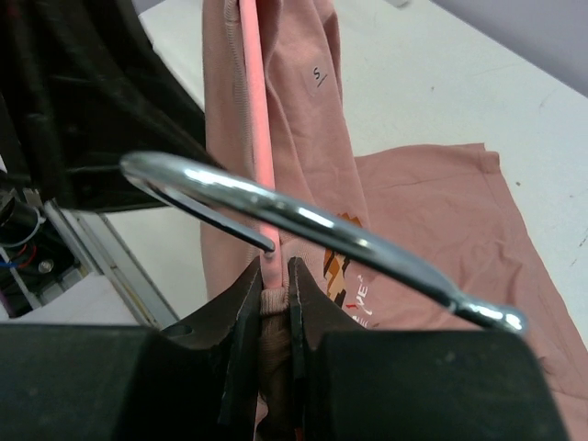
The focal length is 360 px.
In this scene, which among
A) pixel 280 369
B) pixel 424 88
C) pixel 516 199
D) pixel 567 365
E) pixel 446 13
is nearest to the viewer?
pixel 280 369

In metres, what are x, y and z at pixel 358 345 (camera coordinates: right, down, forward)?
(0.006, 0.011, 0.033)

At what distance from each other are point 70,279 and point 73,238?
0.061m

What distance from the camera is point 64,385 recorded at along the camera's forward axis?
0.031 m

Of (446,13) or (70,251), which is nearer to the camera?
(70,251)

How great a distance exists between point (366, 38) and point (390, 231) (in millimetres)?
383

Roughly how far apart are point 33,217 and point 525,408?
0.595 metres

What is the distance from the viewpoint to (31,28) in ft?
0.412

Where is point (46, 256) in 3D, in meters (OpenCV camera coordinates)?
(-0.339, 0.042, 0.486)

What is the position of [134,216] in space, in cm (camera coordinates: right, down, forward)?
(-23.1, -1.4, 51.9)

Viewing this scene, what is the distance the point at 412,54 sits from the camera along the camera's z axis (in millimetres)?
629

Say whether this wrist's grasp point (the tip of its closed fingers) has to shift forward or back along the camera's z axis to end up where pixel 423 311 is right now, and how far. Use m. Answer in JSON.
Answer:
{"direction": "forward", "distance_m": 0.238}

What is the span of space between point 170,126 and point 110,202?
0.161ft

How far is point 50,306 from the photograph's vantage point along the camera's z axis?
46.9 cm

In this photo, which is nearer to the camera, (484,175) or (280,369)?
(280,369)

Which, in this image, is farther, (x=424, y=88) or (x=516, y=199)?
(x=424, y=88)

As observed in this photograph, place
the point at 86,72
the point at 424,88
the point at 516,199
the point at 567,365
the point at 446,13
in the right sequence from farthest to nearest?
1. the point at 446,13
2. the point at 424,88
3. the point at 516,199
4. the point at 567,365
5. the point at 86,72

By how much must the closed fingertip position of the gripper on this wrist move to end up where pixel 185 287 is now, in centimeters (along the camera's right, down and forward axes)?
(-13.8, 6.4, 32.4)

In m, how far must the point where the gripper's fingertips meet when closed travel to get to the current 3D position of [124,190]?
0.089

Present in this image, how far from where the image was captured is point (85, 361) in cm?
3.2

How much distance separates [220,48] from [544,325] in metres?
0.485

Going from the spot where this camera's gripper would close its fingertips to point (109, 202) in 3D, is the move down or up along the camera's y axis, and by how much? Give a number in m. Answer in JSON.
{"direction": "up", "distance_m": 0.028}

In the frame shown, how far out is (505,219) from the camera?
0.492m

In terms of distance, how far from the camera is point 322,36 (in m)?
0.199

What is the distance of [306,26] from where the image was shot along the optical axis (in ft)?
0.627

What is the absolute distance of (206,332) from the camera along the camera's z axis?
7.3 cm

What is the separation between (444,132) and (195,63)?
0.440 meters
